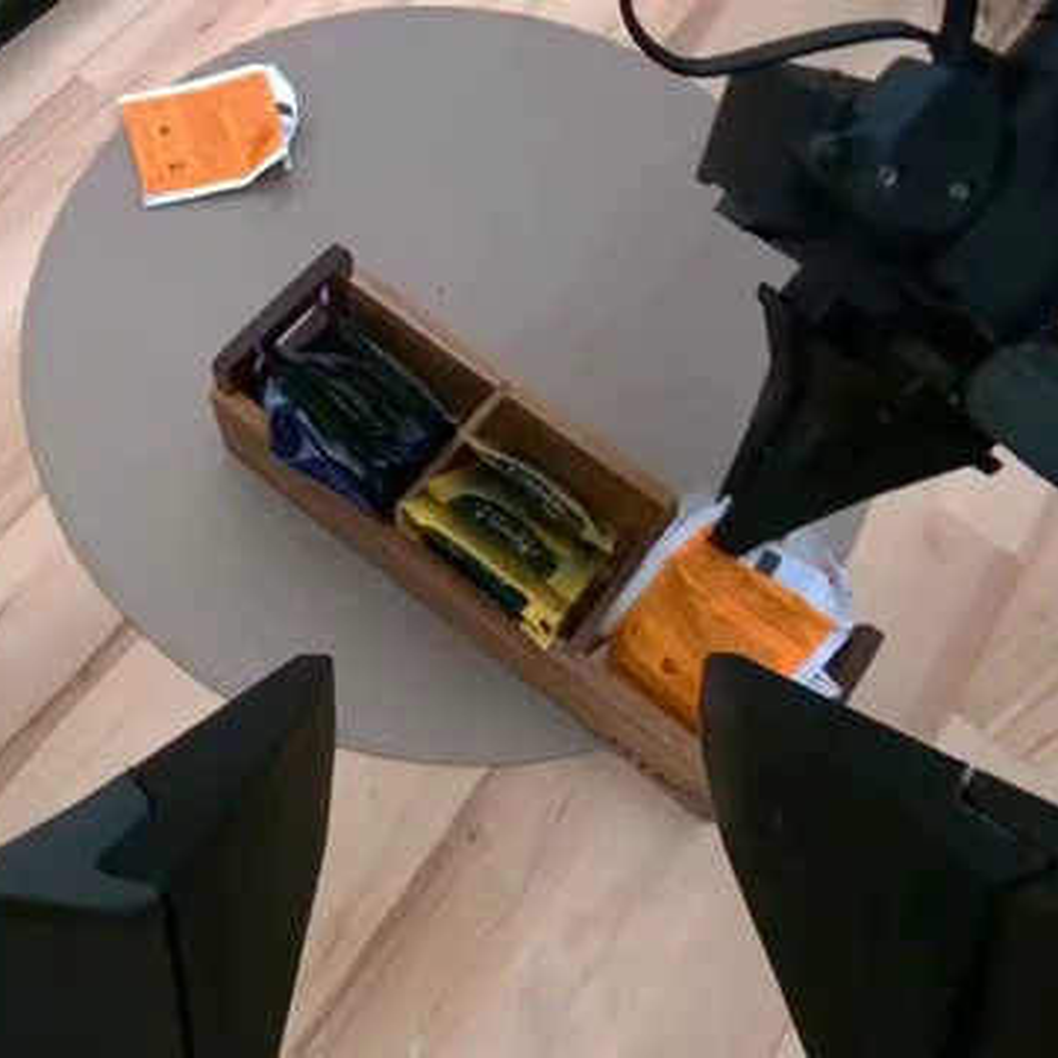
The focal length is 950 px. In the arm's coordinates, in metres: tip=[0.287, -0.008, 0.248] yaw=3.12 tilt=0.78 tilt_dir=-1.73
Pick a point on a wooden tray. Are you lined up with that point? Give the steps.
Wooden tray: at (509, 421)
Spot straight below the gripper: (377, 879)
Offset right in the picture: about 0.044 m
Offset up in the picture: about 0.161 m
Picture right, in the arm's axes = (cos(yaw), sin(yaw)) = (cos(3.12), sin(3.12)) = (-1.000, 0.022)
Picture up, in the arm's axes = (-sin(yaw), cos(yaw)) = (-0.022, -1.000)
Move = offset right * picture right + offset up * picture up = 0.044 * (-1.000, 0.022) + 0.161 * (-0.022, -1.000) = (-0.048, -0.160) m
Goal = tip + move = (0.287, -0.008) + (-0.048, -0.160) = (0.239, -0.168) m
Length of the move = sqrt((-0.048)^2 + (-0.160)^2) = 0.167 m
Lined up (within 0.02 m)? 0.167 >= 0.02, so no
